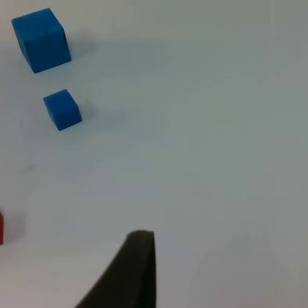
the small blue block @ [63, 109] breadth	0.032 metres
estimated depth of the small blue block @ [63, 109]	0.507 metres
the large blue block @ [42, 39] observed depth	0.549 metres
